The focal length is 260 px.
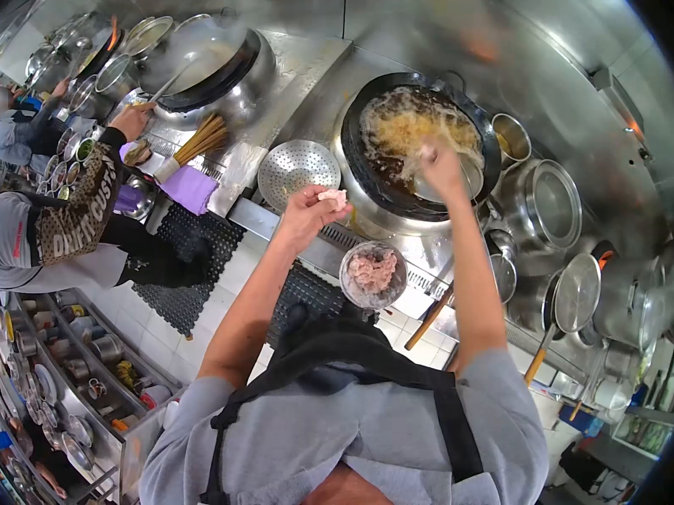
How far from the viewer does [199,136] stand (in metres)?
0.680

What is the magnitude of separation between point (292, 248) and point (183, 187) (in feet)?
1.610

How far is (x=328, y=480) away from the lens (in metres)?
0.153

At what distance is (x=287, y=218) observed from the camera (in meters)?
0.446

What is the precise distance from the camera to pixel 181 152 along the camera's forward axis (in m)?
0.664

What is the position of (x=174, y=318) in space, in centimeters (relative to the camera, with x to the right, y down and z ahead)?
(-98.5, 41.2, 131.7)

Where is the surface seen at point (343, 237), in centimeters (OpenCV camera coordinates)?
(1.9, -4.4, 77.9)

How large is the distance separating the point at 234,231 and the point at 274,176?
2.613 ft

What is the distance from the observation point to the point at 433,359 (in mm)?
1360

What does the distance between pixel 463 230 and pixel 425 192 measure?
0.221m

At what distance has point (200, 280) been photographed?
1336 millimetres

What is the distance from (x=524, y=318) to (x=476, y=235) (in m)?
0.525

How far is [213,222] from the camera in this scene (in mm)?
1377

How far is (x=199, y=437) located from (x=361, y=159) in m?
0.667

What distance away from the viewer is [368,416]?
22.8 cm

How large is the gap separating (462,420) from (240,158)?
80.8 centimetres

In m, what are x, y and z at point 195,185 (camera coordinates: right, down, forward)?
(-0.422, -0.202, 0.676)

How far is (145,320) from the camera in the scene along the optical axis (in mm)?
1287
